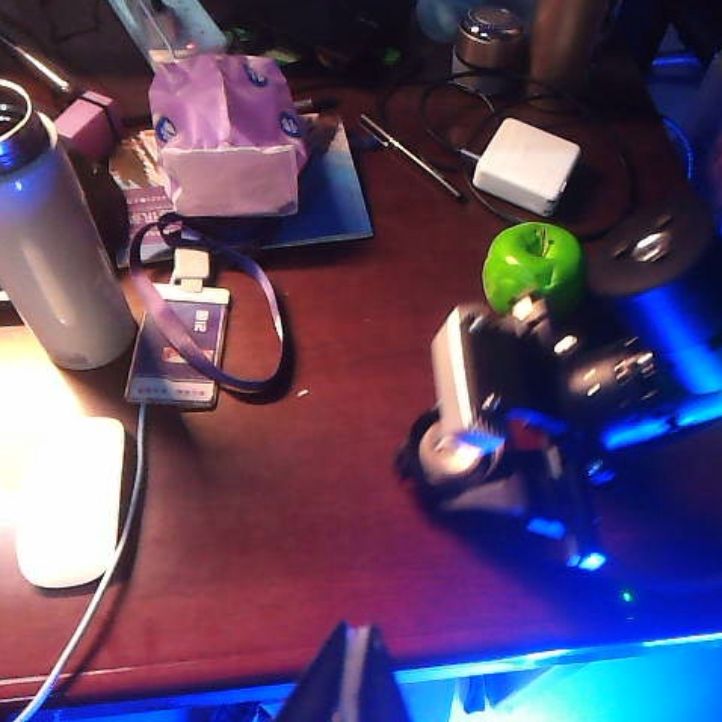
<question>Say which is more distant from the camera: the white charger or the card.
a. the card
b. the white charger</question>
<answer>b. the white charger</answer>
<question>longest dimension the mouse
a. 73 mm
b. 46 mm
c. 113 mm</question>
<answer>c. 113 mm</answer>
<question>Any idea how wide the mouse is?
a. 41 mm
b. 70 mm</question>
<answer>b. 70 mm</answer>
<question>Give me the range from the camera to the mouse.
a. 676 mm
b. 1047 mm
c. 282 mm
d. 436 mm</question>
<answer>d. 436 mm</answer>
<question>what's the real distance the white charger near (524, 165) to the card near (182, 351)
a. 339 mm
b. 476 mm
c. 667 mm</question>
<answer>a. 339 mm</answer>
